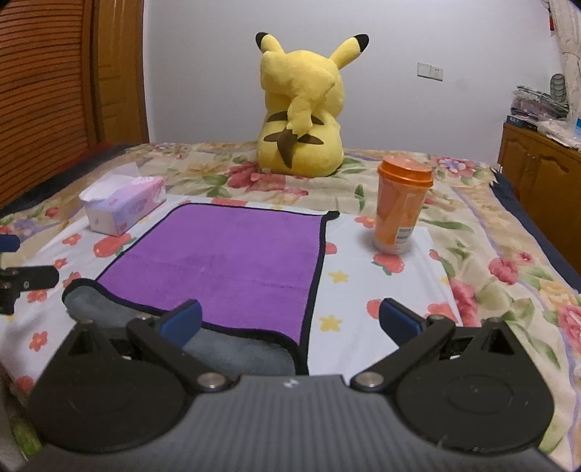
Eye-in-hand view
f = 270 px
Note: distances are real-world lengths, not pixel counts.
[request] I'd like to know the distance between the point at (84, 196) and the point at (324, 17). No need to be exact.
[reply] Looks like 1620 mm.
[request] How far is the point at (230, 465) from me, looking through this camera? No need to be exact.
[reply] Roughly 32 mm from the viewpoint.
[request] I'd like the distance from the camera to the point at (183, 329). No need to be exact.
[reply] Close to 109 mm.
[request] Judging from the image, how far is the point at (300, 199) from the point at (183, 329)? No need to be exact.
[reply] Somewhere around 515 mm.
